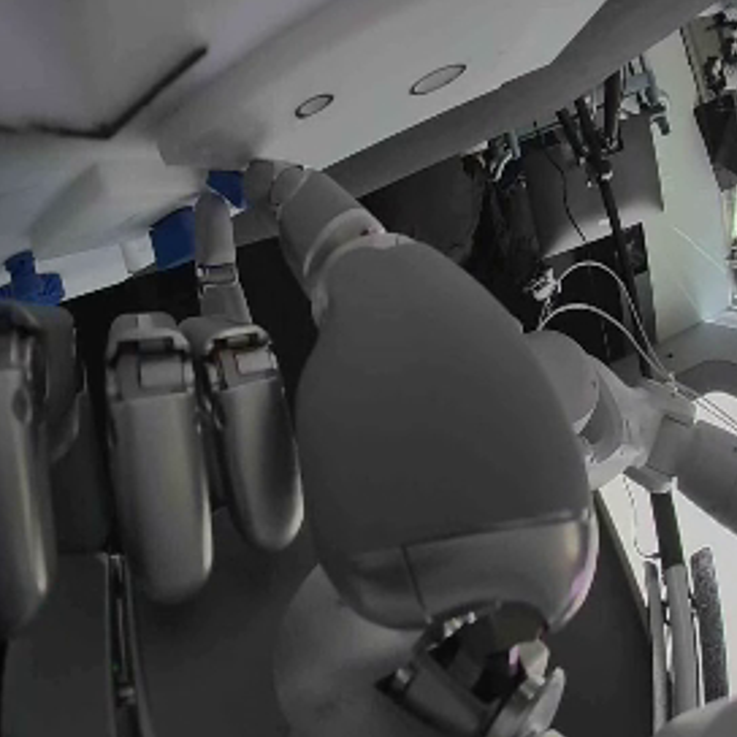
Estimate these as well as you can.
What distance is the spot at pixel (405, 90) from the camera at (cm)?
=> 11.7 centimeters.
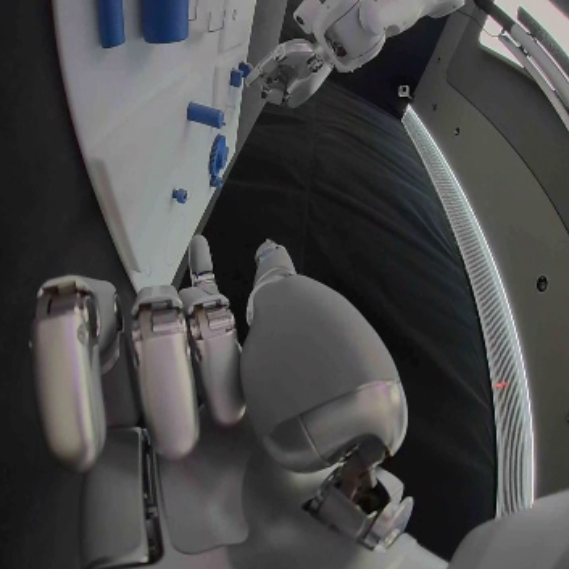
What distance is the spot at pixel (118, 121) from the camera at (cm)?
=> 9.9 centimeters.
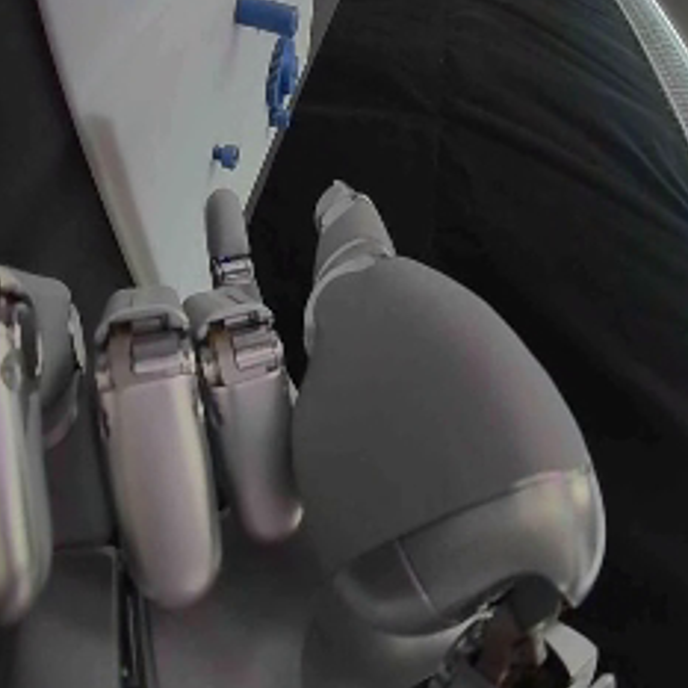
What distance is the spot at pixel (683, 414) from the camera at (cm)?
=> 95.1 centimeters.
